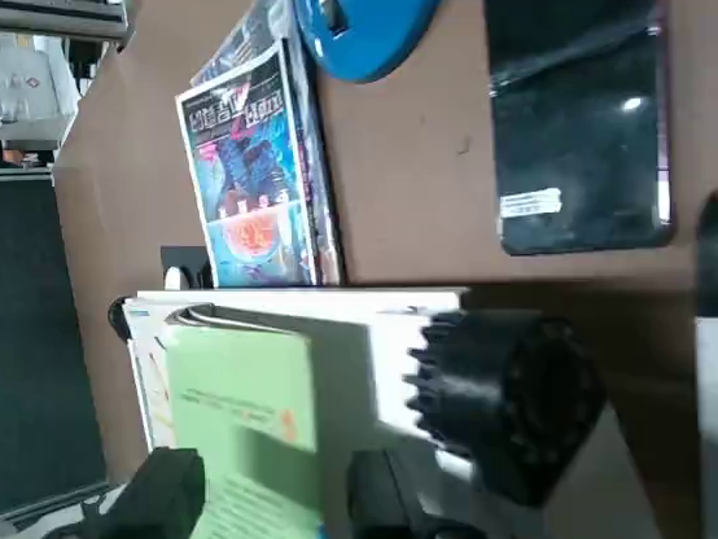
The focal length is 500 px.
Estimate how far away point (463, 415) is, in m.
0.122
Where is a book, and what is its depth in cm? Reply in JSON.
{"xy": [239, 118], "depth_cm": 43.6}
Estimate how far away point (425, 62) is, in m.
0.286
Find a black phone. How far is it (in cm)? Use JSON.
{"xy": [578, 60], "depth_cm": 20.8}
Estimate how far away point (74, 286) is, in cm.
178.2
